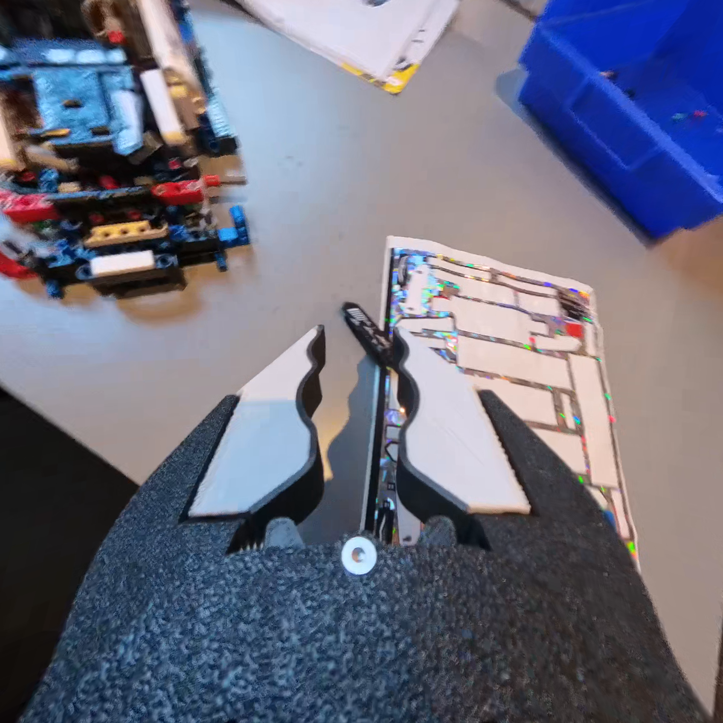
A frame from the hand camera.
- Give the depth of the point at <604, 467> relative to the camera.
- 18.3 centimetres
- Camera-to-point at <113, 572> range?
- 5.3 centimetres
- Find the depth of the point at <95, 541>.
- 19.6 centimetres
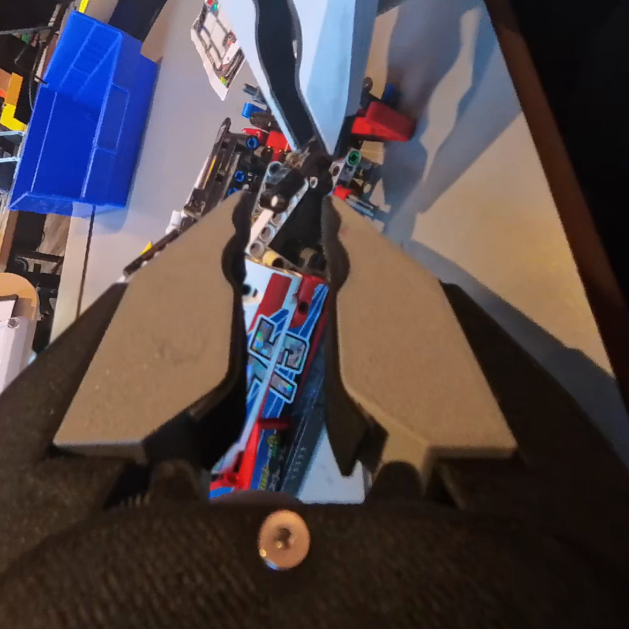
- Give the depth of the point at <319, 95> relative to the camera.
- 12.5 centimetres
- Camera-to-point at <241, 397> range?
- 8.0 centimetres
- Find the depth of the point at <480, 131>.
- 15.0 centimetres
